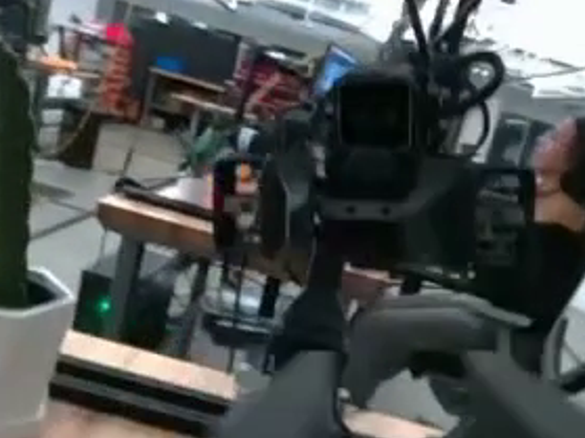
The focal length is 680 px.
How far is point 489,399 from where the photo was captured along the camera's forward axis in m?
0.09

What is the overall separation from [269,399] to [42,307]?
1.986 feet

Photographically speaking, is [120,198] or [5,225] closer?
[5,225]

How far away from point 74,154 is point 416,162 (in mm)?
5410

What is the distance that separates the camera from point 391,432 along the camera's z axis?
2.551 feet

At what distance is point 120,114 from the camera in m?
5.41

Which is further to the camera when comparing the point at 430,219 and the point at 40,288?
the point at 40,288

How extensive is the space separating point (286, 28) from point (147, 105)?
3.990 ft

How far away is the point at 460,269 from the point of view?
0.39 metres

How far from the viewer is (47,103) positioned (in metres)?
5.43

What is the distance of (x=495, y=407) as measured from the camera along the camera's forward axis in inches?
3.51

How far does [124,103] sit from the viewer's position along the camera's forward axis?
5.40m

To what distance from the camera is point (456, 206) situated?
38.9 cm

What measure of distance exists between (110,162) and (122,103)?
0.46 m

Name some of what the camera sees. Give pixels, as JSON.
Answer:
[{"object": "person", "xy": [573, 231]}]

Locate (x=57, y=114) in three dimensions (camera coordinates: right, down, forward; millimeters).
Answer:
(-1791, -797, 5434)

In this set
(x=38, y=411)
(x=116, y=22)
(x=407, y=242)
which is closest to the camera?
(x=407, y=242)

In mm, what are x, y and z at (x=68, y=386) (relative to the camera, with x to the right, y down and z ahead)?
(-249, 188, 768)
